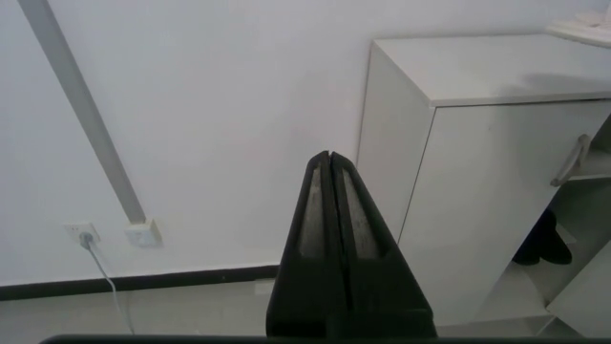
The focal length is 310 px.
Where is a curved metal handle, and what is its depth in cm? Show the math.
Position in the image: (576, 161)
Opposite edges: (559, 185), (589, 138)
Size in pixels = √((589 − 559)² + (185 − 138)²) = 56 px
Real size ≈ 8.7 cm
Depth = focal length × real size ÷ size in pixels = 310 × 8.7 ÷ 56 = 48.2 cm
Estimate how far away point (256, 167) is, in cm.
84.5
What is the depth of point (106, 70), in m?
0.654
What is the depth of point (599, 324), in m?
0.813
